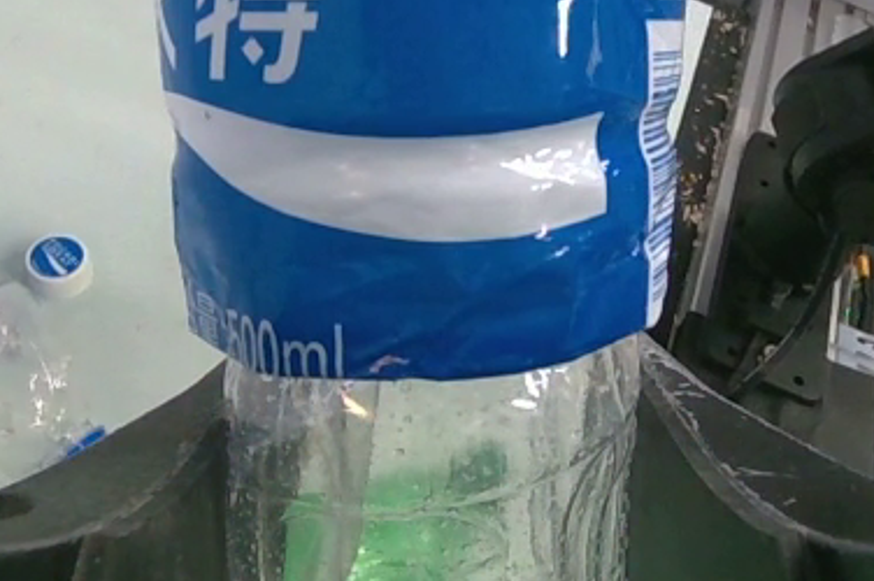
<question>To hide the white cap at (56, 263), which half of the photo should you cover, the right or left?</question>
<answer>Left.</answer>
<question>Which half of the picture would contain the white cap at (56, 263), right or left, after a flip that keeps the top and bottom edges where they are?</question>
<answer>Right.</answer>
